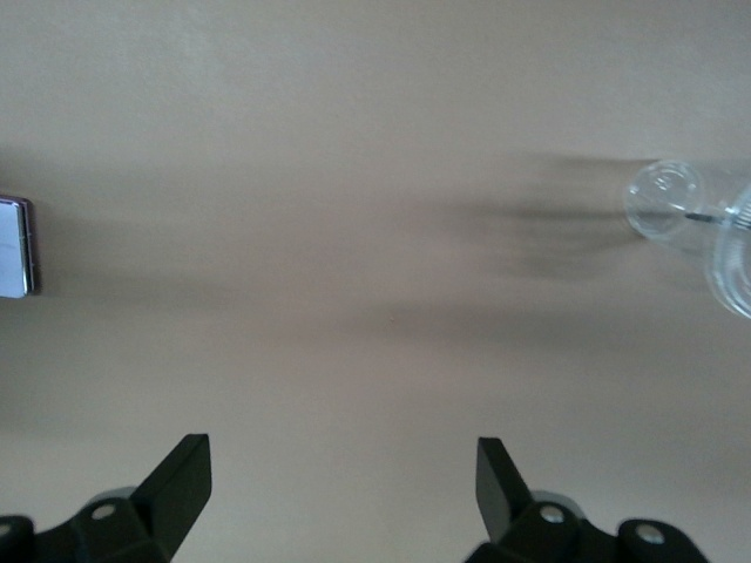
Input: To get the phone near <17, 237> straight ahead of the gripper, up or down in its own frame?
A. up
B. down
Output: A. up
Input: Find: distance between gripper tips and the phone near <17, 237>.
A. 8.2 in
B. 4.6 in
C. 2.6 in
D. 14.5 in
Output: D. 14.5 in
